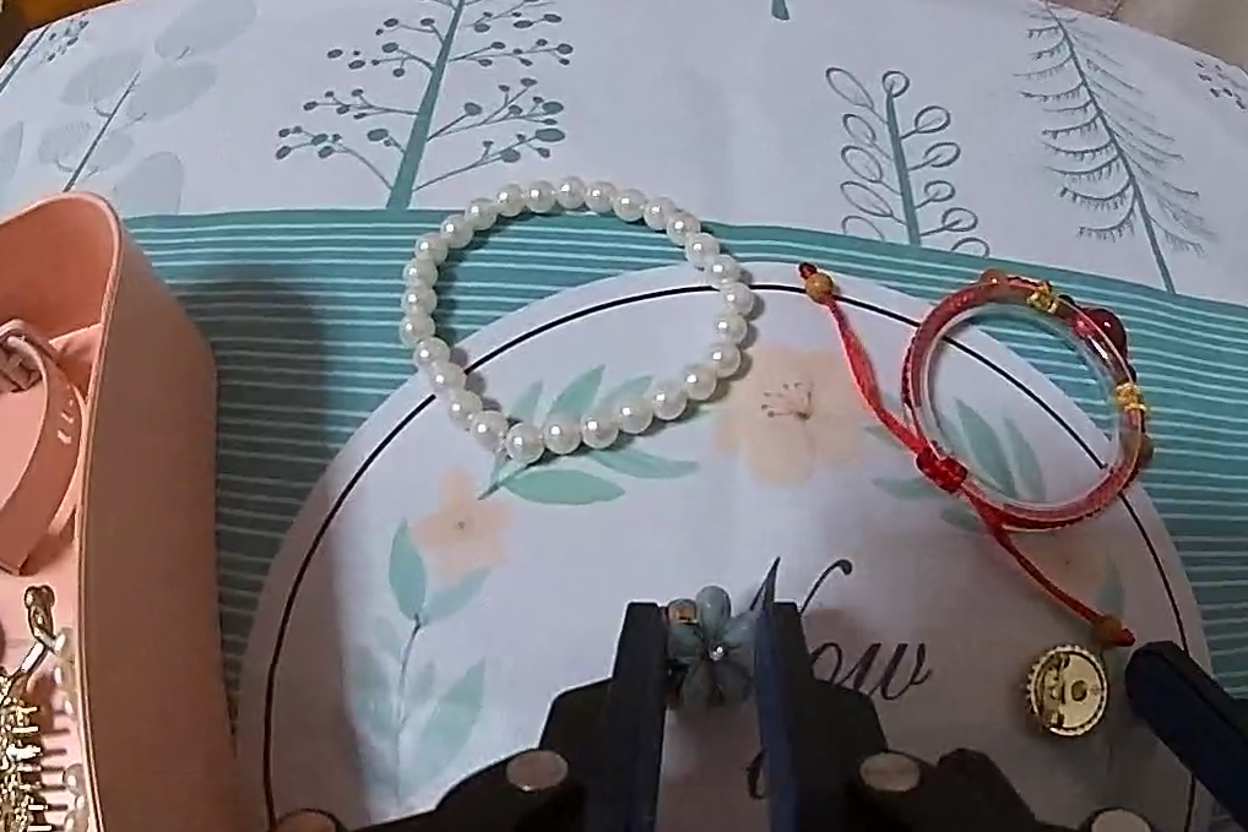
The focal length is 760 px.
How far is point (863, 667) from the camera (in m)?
0.135
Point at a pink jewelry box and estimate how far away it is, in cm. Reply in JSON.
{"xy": [125, 561], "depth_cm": 9.6}
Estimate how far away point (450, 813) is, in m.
0.071
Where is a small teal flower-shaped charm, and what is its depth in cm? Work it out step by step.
Location: (711, 645)
Endpoints: (711, 586), (715, 706)
Size in pixels = sqrt((715 - 711)^2 + (706 - 586)^2) = 120 px
Physical size ≈ 2.2 cm
Distance from the camera = focal length * physical size / size in pixels = 760 * 2.2 / 120 = 13.9 cm
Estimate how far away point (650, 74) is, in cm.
19.4
